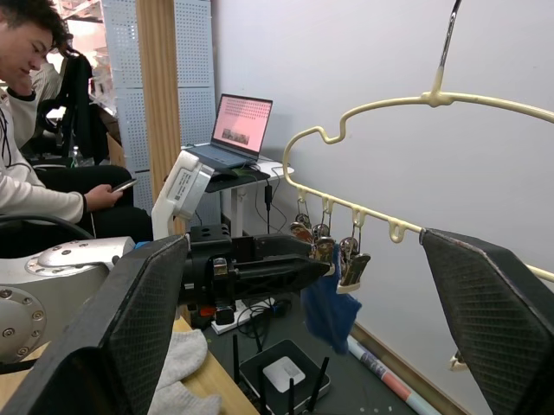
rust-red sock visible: No
camera depth of pixel column 160, row 203: 22.7 cm
the laptop at column 235, row 130 distance from pixel column 215, row 296: 132.2 cm
